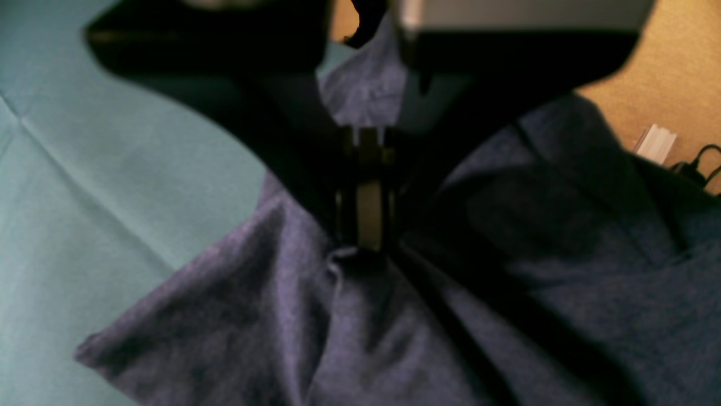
depth reading for the surface at column 661, row 135 = 29.0 inches
the surface at column 250, row 185 camera distance = 7.5 inches
estimated depth of the surface at column 99, row 247 = 8.3 inches
farther from camera (the surface at column 575, row 321 vs the surface at column 94, row 192) = the surface at column 94, row 192
spatial distance the surface at column 250, row 185 to the surface at column 94, row 192 = 5.0 inches
